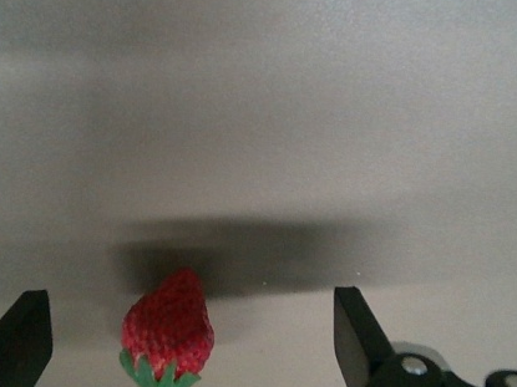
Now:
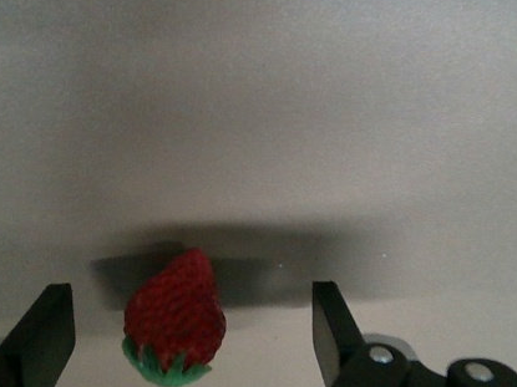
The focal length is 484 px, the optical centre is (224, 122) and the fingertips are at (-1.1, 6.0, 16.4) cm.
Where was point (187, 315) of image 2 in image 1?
[179, 328]
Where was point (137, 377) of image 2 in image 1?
[133, 384]
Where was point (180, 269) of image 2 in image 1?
[171, 286]
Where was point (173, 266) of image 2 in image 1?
[166, 284]
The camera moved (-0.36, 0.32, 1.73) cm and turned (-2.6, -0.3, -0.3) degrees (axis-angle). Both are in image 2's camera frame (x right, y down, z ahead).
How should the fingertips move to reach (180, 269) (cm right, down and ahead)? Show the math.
Match in image 1: (171, 286)
Lens distortion: small
Without the rotation = (171, 286) rotated by (2.6, 0.3, 0.3) degrees = (174, 262)
Shift in y = 262 - 269 = -7 px, too small to triangulate
Depth by eye: about 14.7 cm
Right of the camera = (x - centre x) * depth / focal length = (180 - 224) * 14.7 / 484 = -1.3 cm
Down from the camera = (y - centre y) * depth / focal length = (269 - 122) * 14.7 / 484 = 4.5 cm
From the fingertips = (right, down, depth) - fingertips = (-1.3, 4.5, 14.7) - (-1.1, 6.0, 16.4) = (-0.2, -1.5, -1.7) cm
Between the fingers? maybe
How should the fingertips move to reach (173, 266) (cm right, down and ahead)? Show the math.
Match in image 1: (166, 284)
Lens distortion: small
Without the rotation = (166, 284) rotated by (2.6, 0.3, 0.3) degrees = (169, 260)
Shift in y = 260 - 266 = -6 px, too small to triangulate
Depth by eye: about 14.9 cm
Right of the camera = (x - centre x) * depth / focal length = (173 - 224) * 14.9 / 484 = -1.6 cm
Down from the camera = (y - centre y) * depth / focal length = (266 - 122) * 14.9 / 484 = 4.4 cm
From the fingertips = (right, down, depth) - fingertips = (-1.6, 4.4, 14.9) - (-1.1, 6.0, 16.4) = (-0.5, -1.6, -1.5) cm
Between the fingers? maybe
